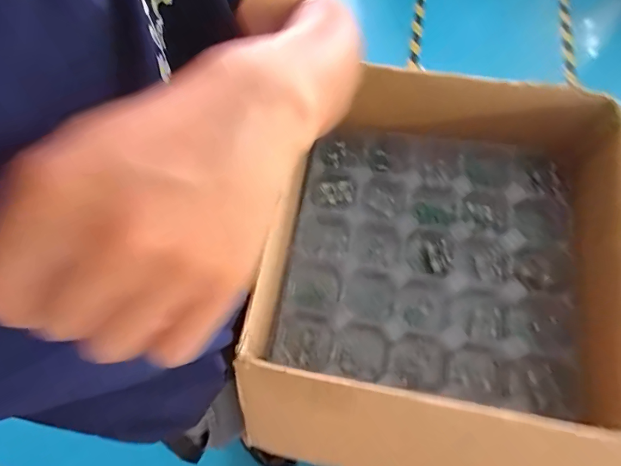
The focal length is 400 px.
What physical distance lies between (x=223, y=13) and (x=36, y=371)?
25.6 cm

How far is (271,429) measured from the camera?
496 mm

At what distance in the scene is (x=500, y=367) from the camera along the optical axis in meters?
0.54

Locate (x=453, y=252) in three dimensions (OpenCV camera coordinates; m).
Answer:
(0.212, 0.030, 0.592)

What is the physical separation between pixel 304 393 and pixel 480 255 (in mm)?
339

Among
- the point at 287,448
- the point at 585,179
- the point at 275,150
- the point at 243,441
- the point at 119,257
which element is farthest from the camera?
the point at 243,441

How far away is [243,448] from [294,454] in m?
0.79

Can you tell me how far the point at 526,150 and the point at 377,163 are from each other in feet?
0.81

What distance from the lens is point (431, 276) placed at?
1.925ft

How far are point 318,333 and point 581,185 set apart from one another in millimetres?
431

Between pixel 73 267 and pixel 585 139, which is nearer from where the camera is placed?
pixel 73 267

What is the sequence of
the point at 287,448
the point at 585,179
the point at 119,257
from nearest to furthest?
1. the point at 119,257
2. the point at 287,448
3. the point at 585,179

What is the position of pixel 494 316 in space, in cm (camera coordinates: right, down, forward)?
(26.4, 11.9, 57.1)

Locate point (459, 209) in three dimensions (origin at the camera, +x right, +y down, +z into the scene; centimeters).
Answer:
(23.1, -3.7, 61.7)

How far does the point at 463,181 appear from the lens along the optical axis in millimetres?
622

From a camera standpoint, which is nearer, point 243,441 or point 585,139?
point 585,139

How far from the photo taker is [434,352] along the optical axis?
21.76 inches

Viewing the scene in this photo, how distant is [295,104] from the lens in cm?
17.9

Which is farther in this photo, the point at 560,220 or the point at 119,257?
the point at 560,220

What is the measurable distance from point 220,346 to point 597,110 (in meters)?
0.57

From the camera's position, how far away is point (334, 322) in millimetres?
567

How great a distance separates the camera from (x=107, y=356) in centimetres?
15.0

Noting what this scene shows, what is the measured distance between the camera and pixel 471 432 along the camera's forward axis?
44.6cm
